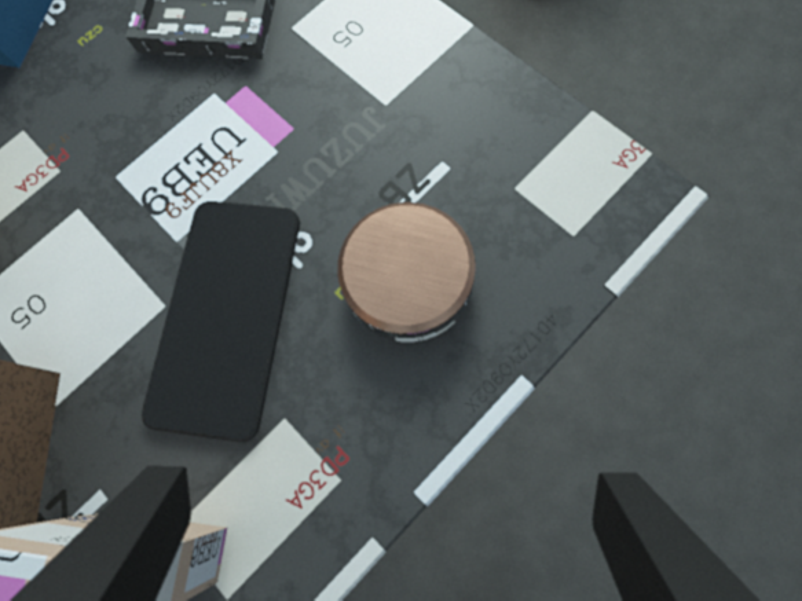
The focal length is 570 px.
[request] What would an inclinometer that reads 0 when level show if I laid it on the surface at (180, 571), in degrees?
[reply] 90
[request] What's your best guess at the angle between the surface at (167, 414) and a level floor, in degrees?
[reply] 0
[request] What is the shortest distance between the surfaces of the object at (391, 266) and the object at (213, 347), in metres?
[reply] 0.037
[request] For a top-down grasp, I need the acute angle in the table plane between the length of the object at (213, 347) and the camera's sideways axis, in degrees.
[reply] 82
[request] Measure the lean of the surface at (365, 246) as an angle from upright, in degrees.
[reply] 90
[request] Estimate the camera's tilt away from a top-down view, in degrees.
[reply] 15
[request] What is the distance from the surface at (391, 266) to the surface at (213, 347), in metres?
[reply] 0.128
